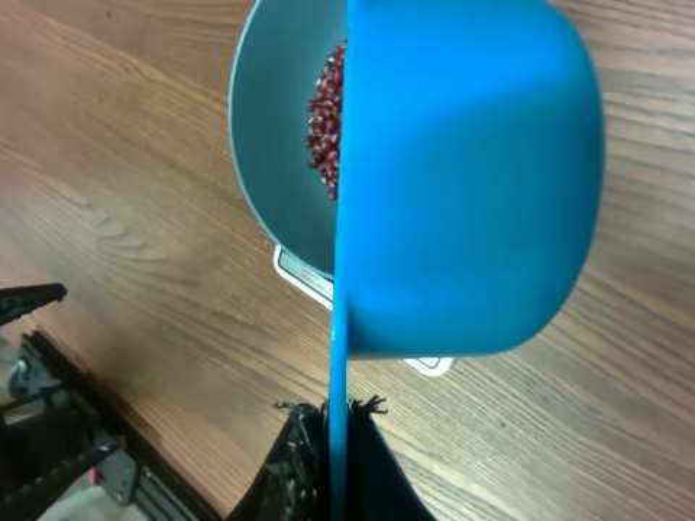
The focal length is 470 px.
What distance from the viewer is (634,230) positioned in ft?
0.819

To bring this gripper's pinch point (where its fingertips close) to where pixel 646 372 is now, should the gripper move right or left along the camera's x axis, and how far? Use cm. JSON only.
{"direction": "right", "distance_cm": 16.4}

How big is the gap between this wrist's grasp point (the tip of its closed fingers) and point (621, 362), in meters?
0.227

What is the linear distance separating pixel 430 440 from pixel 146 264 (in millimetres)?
313

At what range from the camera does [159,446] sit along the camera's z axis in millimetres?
487

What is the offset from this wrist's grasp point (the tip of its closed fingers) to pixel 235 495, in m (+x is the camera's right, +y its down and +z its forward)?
(-0.104, 0.185, 0.342)

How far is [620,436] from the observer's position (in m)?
0.265

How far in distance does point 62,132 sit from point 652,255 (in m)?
0.556

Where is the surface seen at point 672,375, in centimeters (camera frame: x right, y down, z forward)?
(17.3, 6.1, 24.9)

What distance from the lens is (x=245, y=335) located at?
404mm

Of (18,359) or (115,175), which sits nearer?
(115,175)

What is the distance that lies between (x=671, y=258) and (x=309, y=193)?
19.7 cm

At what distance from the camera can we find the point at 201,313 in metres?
0.428

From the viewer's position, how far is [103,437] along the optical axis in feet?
1.614

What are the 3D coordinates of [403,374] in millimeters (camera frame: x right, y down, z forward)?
(39, 80, 331)

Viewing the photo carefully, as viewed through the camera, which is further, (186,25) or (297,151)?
(186,25)

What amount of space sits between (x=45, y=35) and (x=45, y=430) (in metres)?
0.417

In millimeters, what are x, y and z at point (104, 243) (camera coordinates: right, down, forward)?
(-256, -18, 492)

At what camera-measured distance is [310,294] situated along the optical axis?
1.133ft

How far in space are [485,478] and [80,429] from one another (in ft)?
1.377

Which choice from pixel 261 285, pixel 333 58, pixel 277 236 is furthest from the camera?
pixel 261 285

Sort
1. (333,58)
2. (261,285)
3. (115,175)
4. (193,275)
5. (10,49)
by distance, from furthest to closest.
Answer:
(10,49)
(115,175)
(193,275)
(261,285)
(333,58)

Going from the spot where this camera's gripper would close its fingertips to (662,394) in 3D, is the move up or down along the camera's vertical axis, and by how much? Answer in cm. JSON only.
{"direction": "down", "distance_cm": 3.8}

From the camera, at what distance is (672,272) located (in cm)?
24.3

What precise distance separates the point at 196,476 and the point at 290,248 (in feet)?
1.102

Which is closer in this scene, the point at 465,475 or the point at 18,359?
the point at 465,475

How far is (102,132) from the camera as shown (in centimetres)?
47.1
